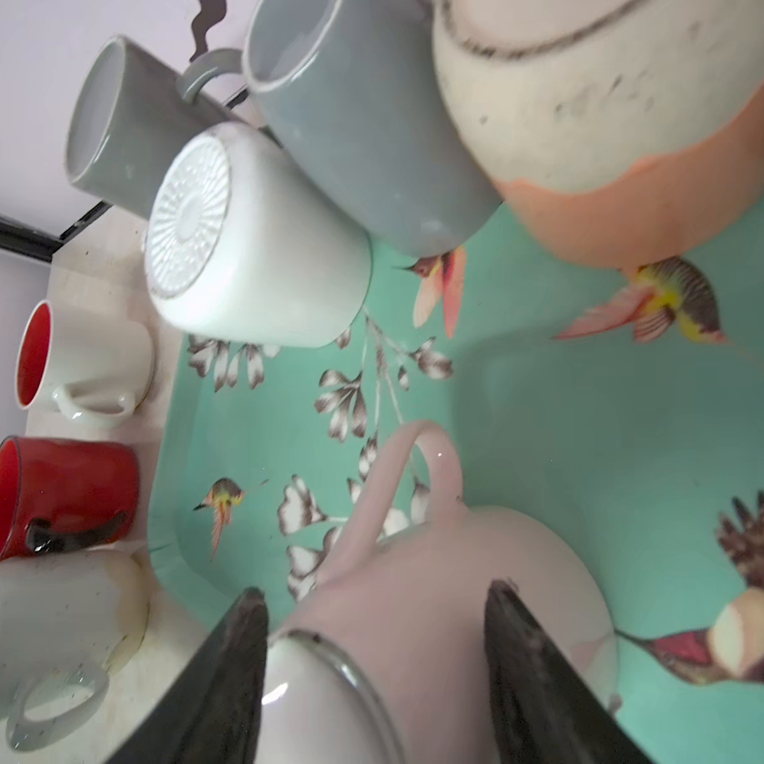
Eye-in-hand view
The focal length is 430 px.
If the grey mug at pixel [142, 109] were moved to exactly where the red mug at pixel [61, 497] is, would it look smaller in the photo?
yes
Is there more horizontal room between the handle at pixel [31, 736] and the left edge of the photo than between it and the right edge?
no
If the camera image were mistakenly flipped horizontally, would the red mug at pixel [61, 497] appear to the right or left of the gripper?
right
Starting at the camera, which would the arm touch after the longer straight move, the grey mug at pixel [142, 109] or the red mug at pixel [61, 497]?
the red mug
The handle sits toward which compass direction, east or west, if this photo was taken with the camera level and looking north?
west
